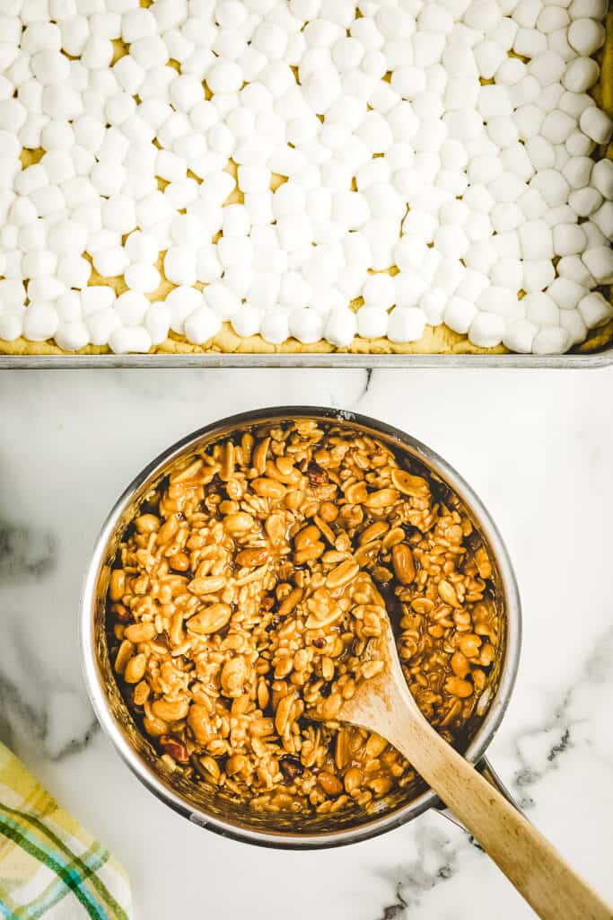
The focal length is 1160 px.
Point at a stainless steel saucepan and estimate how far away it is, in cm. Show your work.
Location: (209, 797)
Edges: (125, 760), (493, 521)
Span in pixels = sqrt((493 - 125)^2 + (760 - 521)^2) = 439 px
Real span: about 18.0 cm
Distance = focal length * real span / span in pixels = 1160 * 18.0 / 439 = 47.6 cm
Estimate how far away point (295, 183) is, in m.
0.55
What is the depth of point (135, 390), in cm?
55.8
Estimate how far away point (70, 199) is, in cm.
54.8
